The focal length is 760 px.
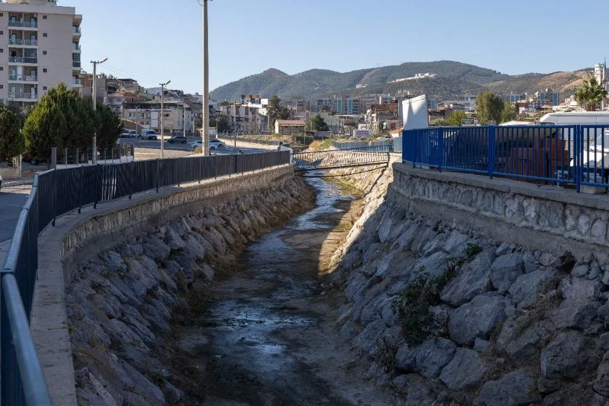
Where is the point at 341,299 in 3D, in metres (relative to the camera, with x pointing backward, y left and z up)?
(-16.58, -0.82, -2.09)

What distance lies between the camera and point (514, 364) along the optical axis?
9.32 metres

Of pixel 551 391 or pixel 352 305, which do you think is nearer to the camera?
pixel 551 391

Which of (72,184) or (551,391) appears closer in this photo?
(551,391)

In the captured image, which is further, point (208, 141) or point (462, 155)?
point (208, 141)

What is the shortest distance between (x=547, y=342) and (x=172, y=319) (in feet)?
26.1

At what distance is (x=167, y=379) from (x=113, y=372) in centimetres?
200

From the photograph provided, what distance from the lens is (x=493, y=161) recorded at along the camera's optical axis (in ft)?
47.7

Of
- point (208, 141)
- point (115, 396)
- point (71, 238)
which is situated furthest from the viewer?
point (208, 141)

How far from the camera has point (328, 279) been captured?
771 inches

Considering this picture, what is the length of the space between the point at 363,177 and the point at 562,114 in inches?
1323

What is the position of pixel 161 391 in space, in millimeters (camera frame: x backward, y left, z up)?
(-9920, 1842, -2438)

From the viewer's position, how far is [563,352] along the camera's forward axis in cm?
855

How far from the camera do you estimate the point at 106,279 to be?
1364 cm

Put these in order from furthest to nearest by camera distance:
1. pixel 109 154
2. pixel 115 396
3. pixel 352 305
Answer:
pixel 109 154 → pixel 352 305 → pixel 115 396

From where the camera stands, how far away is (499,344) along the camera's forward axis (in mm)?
9809

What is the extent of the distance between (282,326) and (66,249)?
4691 mm

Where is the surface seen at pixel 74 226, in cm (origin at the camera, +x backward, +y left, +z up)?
(-1331, 398, -41)

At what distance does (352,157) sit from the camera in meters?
67.2

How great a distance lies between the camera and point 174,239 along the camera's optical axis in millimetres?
19978

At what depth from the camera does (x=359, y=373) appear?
38.9 feet

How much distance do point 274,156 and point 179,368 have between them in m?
36.7

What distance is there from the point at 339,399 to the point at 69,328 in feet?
15.2
